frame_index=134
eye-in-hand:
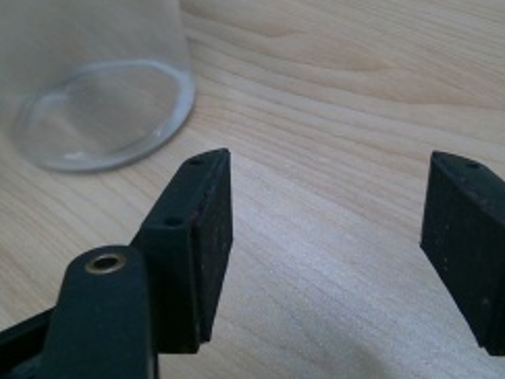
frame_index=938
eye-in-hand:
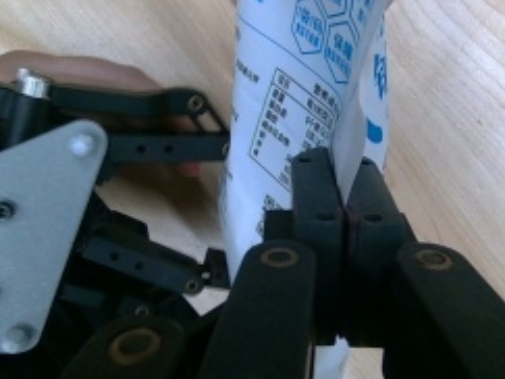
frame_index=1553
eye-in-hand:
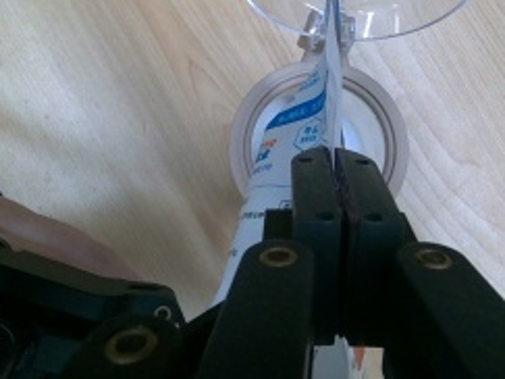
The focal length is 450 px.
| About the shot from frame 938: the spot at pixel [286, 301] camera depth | 6.2 centimeters |
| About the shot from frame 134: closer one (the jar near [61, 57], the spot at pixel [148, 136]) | the jar near [61, 57] |
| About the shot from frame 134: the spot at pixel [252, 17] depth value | 23.9 centimeters |
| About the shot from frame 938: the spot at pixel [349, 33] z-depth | 9.2 centimeters |
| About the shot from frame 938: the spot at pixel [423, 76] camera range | 24.7 centimeters |
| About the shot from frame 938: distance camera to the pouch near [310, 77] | 10.9 centimeters |
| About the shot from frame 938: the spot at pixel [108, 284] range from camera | 18.5 centimeters |
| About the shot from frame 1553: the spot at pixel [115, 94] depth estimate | 28.7 centimeters |
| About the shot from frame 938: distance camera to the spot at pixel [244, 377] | 5.1 centimeters |
